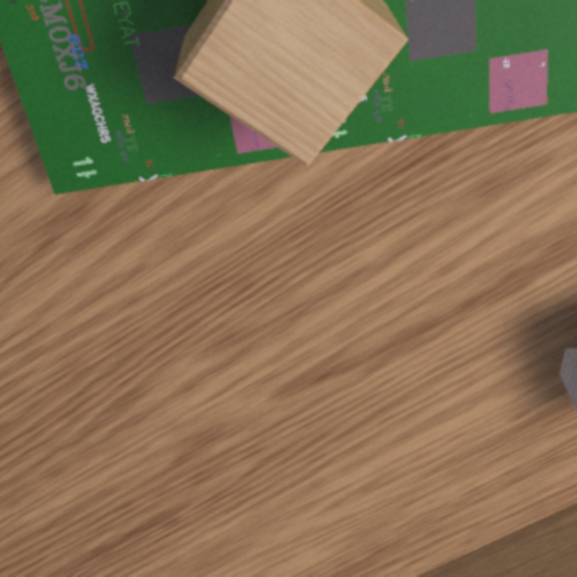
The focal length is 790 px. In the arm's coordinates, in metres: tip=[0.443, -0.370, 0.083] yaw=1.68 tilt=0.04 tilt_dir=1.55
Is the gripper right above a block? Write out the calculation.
Block: at (289, 64)
Spot straight below the gripper: (266, 95)
Offset right in the image ≈ 0.006 m
Offset up in the image ≈ 0.007 m
Image right, in the arm's axes = (cos(yaw), sin(yaw)) = (cos(1.68), sin(1.68)) = (-0.109, 0.994)
Image up, in the arm's axes = (-sin(yaw), cos(yaw)) = (-0.994, -0.109)
Move = offset right × image right + offset up × image up = 0.006 × (-0.109, 0.994) + 0.007 × (-0.994, -0.109) = (-0.008, 0.005) m
Target = tip + move = (0.443, -0.370) + (-0.008, 0.005) = (0.435, -0.365) m
Distance to move = √((-0.008)² + 0.005²) = 0.009 m
Lined up (within 0.02 m)? 0.009 < 0.02, so yes
